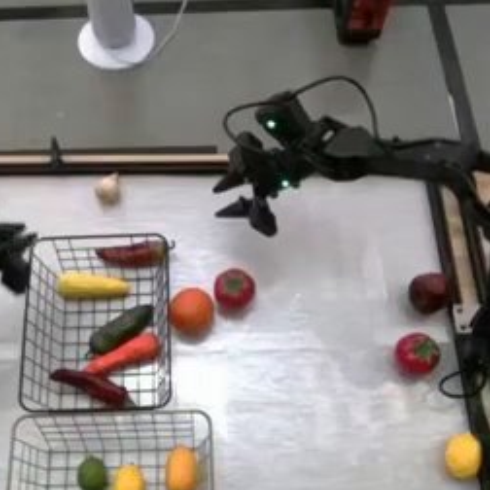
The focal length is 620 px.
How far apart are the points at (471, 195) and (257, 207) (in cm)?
32.1
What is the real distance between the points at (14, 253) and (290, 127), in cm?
43.3
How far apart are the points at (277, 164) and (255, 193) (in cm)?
5.9
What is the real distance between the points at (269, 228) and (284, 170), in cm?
9.3
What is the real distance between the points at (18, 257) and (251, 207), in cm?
35.5
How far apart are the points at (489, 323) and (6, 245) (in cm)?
70.5
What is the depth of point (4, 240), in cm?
88.0
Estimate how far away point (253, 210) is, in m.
0.951
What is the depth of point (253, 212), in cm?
95.0
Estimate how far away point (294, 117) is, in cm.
89.8
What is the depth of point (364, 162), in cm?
84.8
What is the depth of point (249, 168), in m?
0.927
